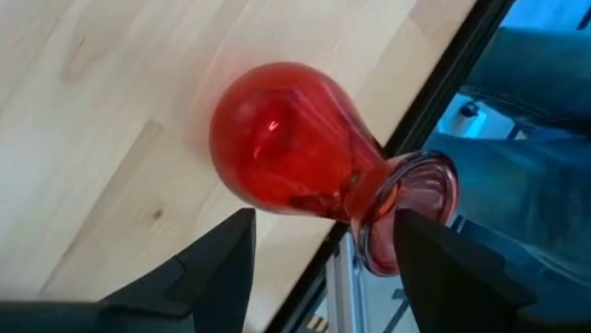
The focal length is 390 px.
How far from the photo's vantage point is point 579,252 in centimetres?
53.3

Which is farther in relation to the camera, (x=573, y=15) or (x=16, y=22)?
(x=573, y=15)

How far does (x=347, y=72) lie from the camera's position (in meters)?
0.218

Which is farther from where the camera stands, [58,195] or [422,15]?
[422,15]

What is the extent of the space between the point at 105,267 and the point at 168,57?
0.102 metres

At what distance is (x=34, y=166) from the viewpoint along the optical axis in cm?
15.0

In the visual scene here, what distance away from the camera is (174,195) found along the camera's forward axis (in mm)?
188

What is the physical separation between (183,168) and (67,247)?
6.0 centimetres

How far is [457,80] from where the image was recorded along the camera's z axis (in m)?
0.267

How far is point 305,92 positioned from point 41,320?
0.124 meters

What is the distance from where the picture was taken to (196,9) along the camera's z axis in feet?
0.528

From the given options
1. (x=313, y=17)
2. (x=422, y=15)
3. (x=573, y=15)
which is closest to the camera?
(x=313, y=17)

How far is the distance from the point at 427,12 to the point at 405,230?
0.605ft

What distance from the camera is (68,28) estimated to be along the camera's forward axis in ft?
0.455

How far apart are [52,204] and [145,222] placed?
4.1 centimetres

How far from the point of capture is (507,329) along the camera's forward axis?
0.061 m

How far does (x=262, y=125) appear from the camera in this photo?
0.146 meters

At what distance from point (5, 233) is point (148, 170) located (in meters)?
0.060

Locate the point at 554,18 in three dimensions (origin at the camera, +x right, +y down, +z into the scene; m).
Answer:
(1.267, -0.724, 1.905)

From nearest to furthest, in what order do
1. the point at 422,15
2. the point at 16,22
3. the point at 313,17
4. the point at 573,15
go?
1. the point at 16,22
2. the point at 313,17
3. the point at 422,15
4. the point at 573,15

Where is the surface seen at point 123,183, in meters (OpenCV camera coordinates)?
(-0.077, 0.008, 0.172)

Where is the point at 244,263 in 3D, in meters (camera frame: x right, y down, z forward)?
(-0.011, 0.021, 0.087)

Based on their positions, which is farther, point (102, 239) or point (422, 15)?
point (422, 15)
